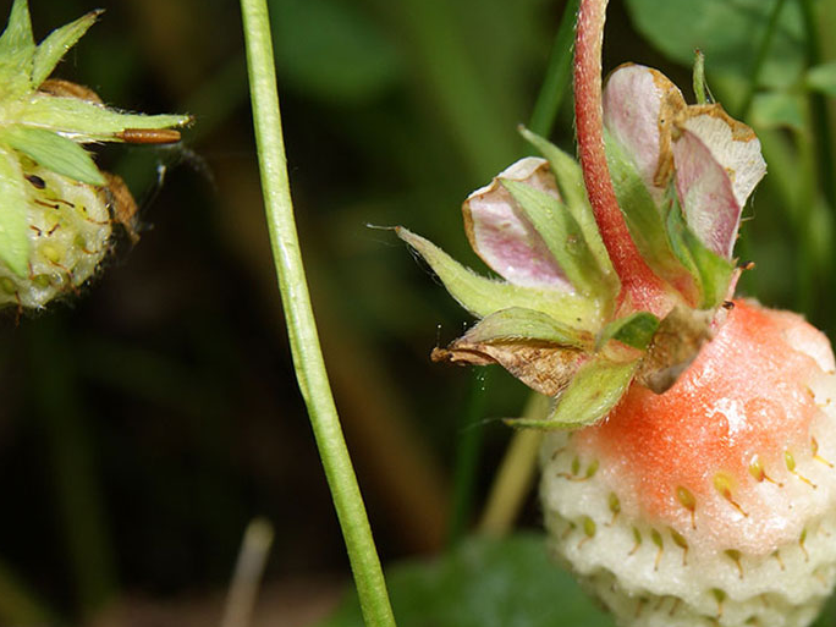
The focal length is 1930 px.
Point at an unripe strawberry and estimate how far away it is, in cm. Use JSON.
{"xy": [719, 490], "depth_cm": 7.4}
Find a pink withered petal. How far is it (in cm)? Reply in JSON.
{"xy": [643, 120], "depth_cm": 7.2}
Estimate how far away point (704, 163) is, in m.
0.071
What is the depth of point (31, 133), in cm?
7.3
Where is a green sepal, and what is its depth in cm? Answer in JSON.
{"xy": [499, 290], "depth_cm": 7.5}
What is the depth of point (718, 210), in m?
0.072
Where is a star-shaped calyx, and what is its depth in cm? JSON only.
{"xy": [576, 268], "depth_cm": 7.5}
